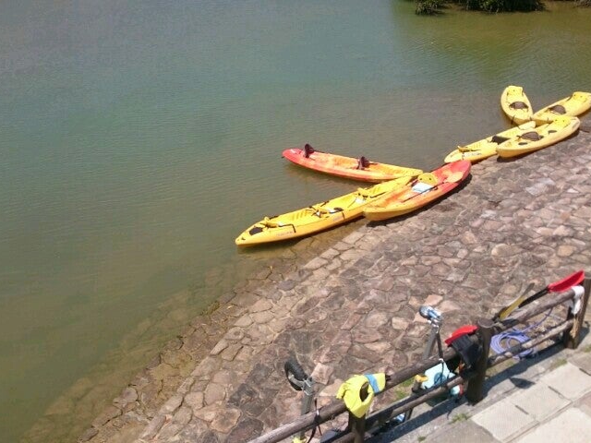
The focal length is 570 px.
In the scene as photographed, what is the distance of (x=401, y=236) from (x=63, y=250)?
6760mm

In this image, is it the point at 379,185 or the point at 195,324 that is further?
the point at 379,185

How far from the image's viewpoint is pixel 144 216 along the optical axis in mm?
12365

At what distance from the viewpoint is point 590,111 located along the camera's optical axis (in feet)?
52.8

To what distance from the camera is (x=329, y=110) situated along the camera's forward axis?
1679cm

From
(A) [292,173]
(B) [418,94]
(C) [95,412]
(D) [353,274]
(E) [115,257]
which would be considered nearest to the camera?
(C) [95,412]

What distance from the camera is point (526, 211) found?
986cm

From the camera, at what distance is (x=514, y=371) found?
18.7 feet

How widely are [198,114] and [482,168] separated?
329 inches

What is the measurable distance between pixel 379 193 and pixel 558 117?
5691 millimetres

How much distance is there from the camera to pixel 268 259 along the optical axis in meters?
10.9

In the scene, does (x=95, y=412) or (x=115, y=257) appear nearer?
(x=95, y=412)

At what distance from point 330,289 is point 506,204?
12.6 ft

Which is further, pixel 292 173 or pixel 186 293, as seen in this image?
pixel 292 173

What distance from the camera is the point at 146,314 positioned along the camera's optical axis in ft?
31.9

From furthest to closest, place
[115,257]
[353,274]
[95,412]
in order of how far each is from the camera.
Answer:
[115,257] > [353,274] > [95,412]

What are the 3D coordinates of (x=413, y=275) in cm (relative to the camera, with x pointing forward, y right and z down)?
(845, 175, 80)

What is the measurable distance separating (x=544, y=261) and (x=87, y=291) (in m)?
7.75

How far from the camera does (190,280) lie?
34.3ft

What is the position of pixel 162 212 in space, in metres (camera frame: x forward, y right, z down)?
(12.47, -2.93, -0.19)

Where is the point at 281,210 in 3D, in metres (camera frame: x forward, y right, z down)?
(12.57, -0.32, -0.24)

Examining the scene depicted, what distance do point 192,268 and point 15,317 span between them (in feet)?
10.5

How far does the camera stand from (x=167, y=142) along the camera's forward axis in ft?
50.2
